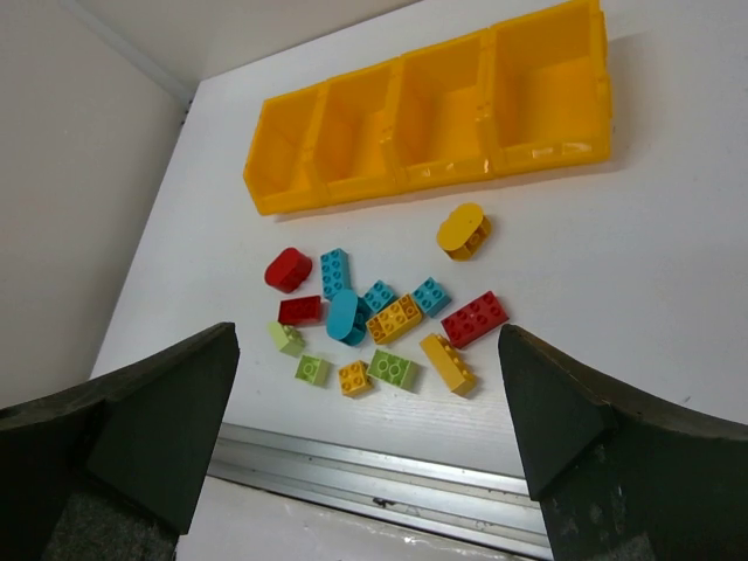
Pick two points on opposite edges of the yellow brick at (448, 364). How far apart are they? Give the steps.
Real size: about 6.8 cm
Endpoints: (428, 337), (468, 391)
Size in the image = sqrt((468 - 428)^2 + (391 - 337)^2) = 67 px
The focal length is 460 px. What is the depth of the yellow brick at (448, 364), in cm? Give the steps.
Distance = focal length * real size / size in the image = 460 * 6.8 / 67 = 46.7 cm
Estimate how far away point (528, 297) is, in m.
0.476
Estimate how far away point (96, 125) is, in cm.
88.8
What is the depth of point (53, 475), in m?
0.068
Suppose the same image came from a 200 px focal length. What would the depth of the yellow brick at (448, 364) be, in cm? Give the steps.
Distance = focal length * real size / size in the image = 200 * 6.8 / 67 = 20.3 cm
